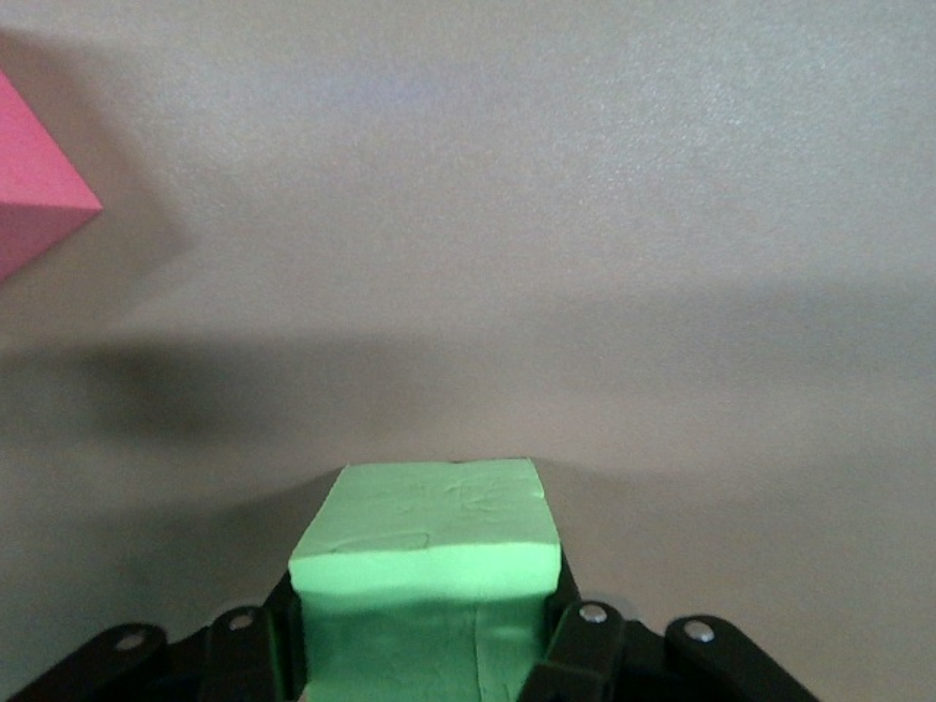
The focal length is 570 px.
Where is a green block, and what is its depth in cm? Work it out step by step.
Position in the image: (424, 566)
Edges: (291, 580), (556, 580)
Apparent span = 556 − 291 = 265 px
Actual span ≈ 5.8 cm
Depth = focal length × actual span ÷ apparent span = 570 × 5.8 ÷ 265 = 12.5 cm
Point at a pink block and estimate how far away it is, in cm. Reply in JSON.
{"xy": [47, 201], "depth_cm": 14.3}
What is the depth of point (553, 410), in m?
0.177
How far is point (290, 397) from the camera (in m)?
0.175
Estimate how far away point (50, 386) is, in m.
0.174
